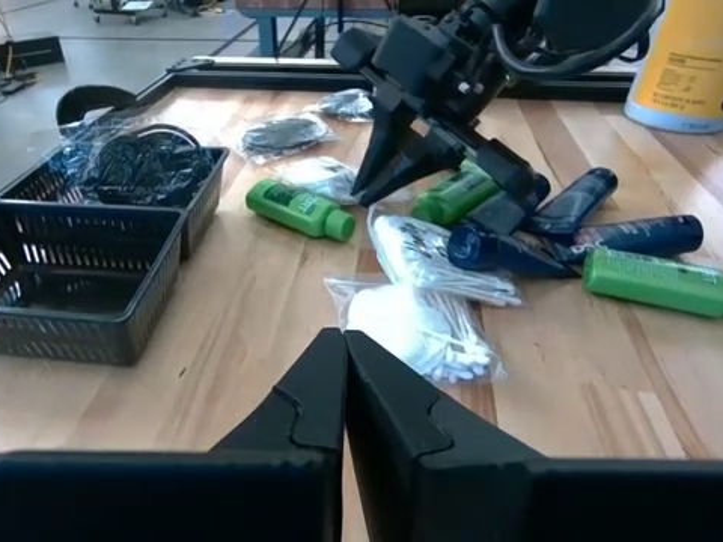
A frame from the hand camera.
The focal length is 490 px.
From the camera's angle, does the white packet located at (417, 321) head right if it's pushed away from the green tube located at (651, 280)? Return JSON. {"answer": "no"}
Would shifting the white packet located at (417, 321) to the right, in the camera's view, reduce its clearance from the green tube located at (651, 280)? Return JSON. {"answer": "yes"}
